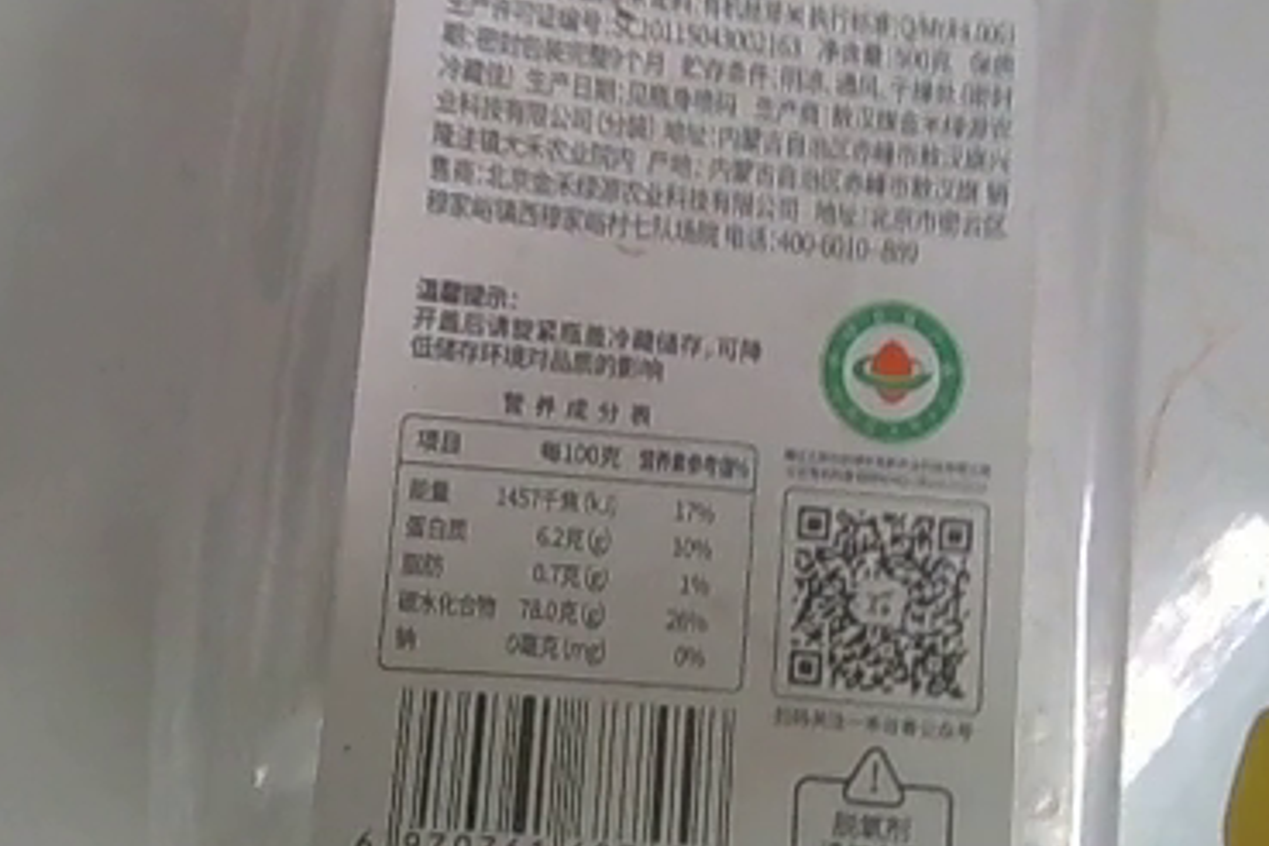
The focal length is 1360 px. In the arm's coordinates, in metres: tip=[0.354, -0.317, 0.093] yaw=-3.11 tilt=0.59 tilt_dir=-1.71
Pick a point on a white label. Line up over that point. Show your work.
White label: at (679, 620)
Going straight down, the gripper lands at: (523, 716)
Gap right in the image ≈ 0.014 m
Gap up in the image ≈ 0.009 m
Image right, in the arm's axes = (cos(yaw), sin(yaw)) = (cos(-3.11), sin(-3.11)) = (-1.000, -0.032)
Image up, in the arm's axes = (-sin(yaw), cos(yaw)) = (0.032, -1.000)
Move = gap right × image right + gap up × image up = 0.014 × (-1.000, -0.032) + 0.009 × (0.032, -1.000) = (-0.014, -0.009) m
Target = tip + move = (0.354, -0.317) + (-0.014, -0.009) = (0.340, -0.326) m
Distance to move = √((-0.014)² + (-0.009)²) = 0.017 m
Lined up to begin with (within 0.02 m)? 0.017 < 0.02, so yes
